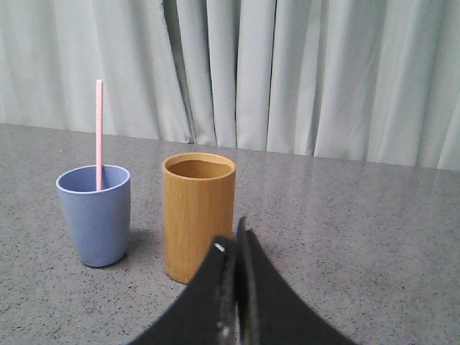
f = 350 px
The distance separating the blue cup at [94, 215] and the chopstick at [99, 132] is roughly 109 millimetres.
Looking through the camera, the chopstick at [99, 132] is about 437 millimetres away.
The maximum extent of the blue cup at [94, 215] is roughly 121 millimetres.
